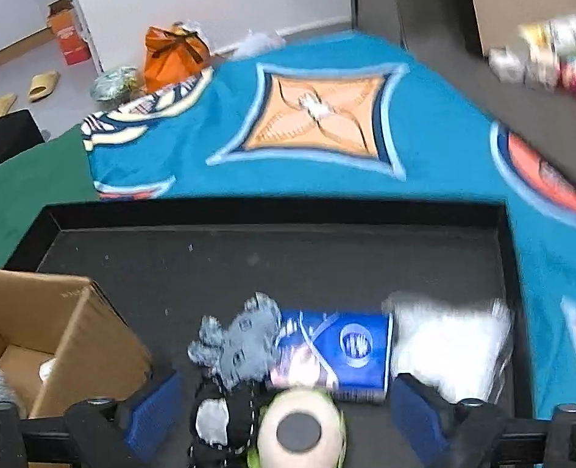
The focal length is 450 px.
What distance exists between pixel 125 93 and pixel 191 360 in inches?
46.59

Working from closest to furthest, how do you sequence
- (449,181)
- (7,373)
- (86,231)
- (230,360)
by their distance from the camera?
(230,360) < (7,373) < (449,181) < (86,231)

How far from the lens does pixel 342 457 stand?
215mm

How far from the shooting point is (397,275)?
0.31 m

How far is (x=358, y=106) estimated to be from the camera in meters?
0.46

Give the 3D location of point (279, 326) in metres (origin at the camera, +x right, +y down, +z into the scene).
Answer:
(-0.005, 0.056, 0.274)

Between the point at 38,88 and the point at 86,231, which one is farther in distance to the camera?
the point at 38,88

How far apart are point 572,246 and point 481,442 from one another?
0.29 metres

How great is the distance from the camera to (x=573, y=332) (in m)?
0.25

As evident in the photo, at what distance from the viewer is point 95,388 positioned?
8.44 inches

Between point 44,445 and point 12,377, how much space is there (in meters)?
0.27

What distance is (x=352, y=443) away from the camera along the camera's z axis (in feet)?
0.78

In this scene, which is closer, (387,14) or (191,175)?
(191,175)

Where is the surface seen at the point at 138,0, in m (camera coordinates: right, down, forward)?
(-0.456, -0.728, 1.214)

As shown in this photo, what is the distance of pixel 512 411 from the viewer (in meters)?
0.23

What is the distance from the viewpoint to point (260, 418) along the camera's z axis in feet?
0.78

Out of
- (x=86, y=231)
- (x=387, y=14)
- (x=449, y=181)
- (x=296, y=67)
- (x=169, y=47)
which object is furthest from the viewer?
(x=387, y=14)

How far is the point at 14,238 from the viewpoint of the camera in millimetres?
414

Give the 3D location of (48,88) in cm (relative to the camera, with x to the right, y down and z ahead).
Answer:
(-98.2, -61.8, 162.3)

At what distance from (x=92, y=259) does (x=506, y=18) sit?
62.8 cm

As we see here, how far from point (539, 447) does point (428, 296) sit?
224 millimetres

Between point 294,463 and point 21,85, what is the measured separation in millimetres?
2157

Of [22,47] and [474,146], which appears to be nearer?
[474,146]
